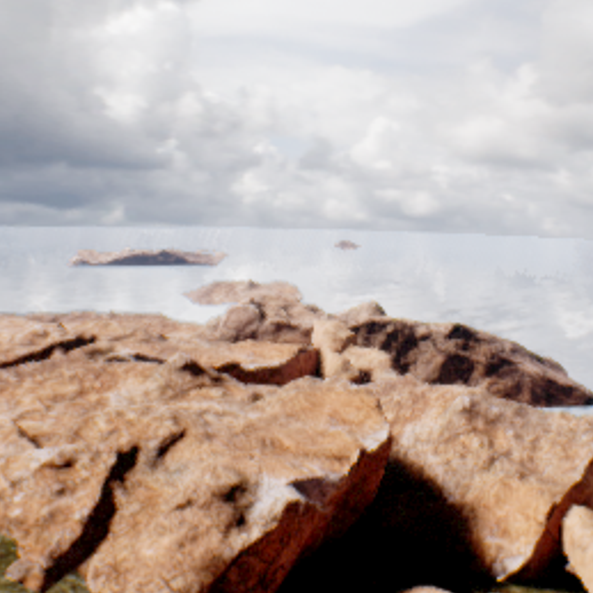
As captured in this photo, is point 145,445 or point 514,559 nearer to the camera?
point 145,445

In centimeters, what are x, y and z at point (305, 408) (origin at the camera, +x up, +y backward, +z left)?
(-786, -5931, -114)

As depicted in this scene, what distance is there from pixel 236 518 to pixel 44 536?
9390 millimetres

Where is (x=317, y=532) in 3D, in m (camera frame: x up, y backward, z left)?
(-12.70, -45.93, -1.59)

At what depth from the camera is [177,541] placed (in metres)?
40.9

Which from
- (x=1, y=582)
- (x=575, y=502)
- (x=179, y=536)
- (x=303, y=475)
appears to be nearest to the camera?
(x=1, y=582)

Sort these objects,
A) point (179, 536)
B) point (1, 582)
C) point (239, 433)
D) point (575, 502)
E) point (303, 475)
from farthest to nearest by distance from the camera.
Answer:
point (575, 502), point (239, 433), point (303, 475), point (179, 536), point (1, 582)

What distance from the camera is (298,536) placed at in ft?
137

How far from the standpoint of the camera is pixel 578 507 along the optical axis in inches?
2300

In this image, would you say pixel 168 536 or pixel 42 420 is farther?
pixel 42 420

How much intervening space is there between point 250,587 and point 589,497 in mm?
33796

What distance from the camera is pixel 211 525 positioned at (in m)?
41.5

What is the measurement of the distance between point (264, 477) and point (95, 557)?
30.2 feet

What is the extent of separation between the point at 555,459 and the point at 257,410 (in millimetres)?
25854

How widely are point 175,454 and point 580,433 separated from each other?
3743 centimetres

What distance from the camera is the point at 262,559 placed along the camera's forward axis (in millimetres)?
40762

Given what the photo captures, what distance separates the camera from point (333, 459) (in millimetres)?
51167

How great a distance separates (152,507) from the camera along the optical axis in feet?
151

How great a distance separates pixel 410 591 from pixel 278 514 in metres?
9.98

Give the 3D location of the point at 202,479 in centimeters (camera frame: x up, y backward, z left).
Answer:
(-944, -4457, 477)

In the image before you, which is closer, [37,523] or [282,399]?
[37,523]

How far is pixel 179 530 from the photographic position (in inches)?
1656

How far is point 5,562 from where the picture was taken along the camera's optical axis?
3976cm
